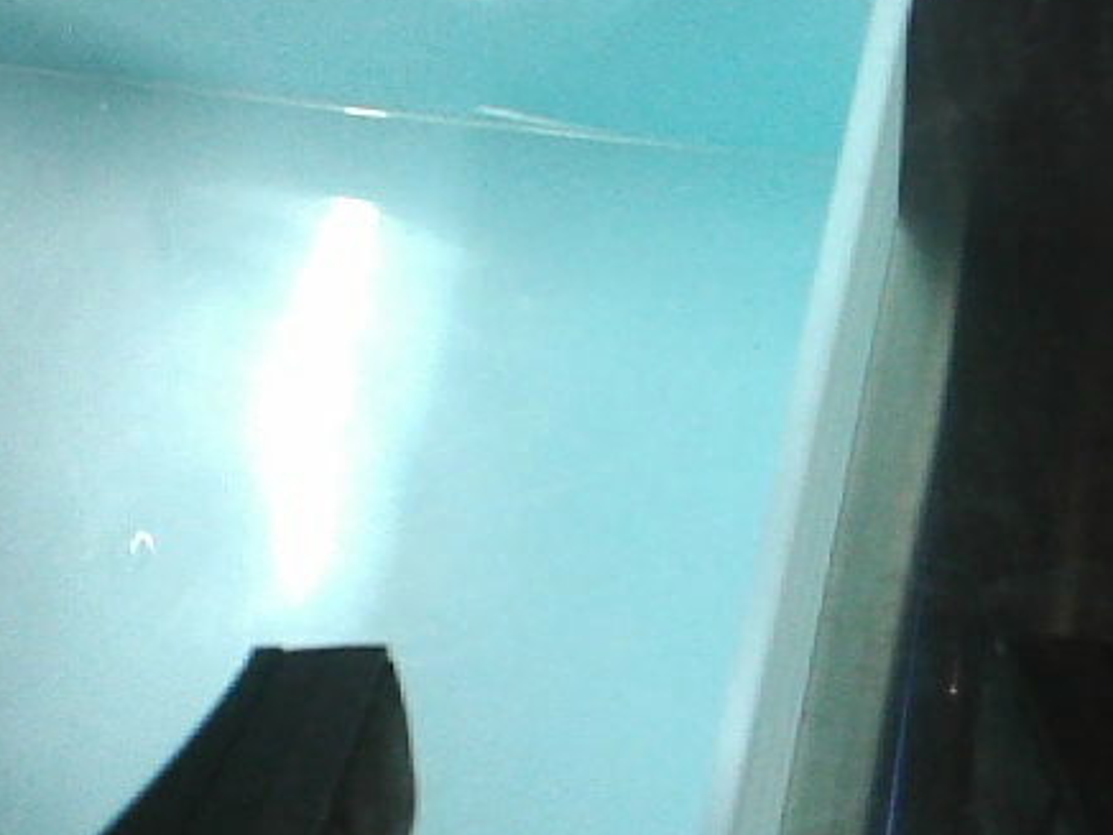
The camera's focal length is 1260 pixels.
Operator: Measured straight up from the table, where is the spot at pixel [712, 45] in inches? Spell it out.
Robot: two inches
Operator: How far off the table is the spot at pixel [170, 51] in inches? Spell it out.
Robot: one inch
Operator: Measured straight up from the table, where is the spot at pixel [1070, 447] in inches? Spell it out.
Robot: zero inches
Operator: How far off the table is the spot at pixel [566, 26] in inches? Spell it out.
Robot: two inches
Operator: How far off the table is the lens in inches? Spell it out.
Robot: ten inches
